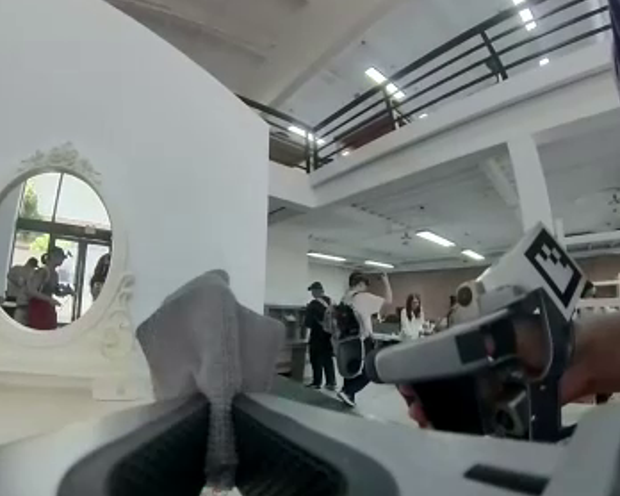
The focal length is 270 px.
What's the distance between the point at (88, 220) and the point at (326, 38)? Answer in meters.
The point at (326, 38) lies at a distance from the point at (88, 220) of about 4.427 meters.
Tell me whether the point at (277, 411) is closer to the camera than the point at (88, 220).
yes
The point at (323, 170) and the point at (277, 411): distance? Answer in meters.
In the real scene, the point at (323, 170) and the point at (277, 411) are separated by 3.535 meters, point to point.
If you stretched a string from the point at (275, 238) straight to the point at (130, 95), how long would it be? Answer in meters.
Measured point to point, the point at (275, 238) and the point at (130, 95) are 4.027 meters apart.
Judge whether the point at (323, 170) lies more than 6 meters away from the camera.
no
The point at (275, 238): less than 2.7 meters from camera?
no
